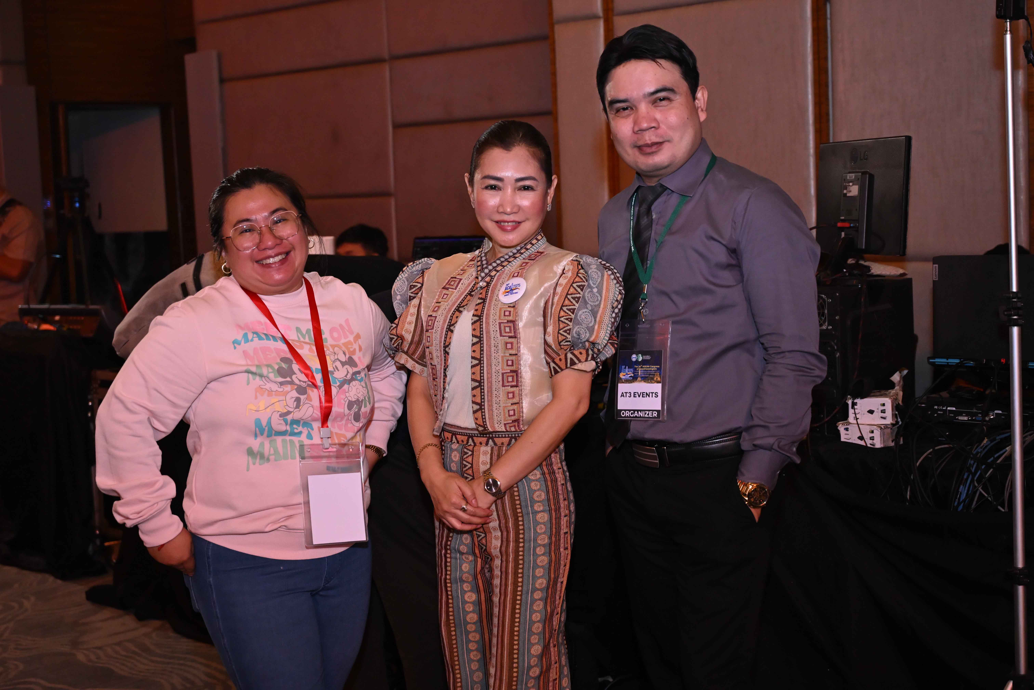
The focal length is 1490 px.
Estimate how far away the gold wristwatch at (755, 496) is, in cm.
252.0
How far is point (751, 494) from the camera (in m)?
2.498
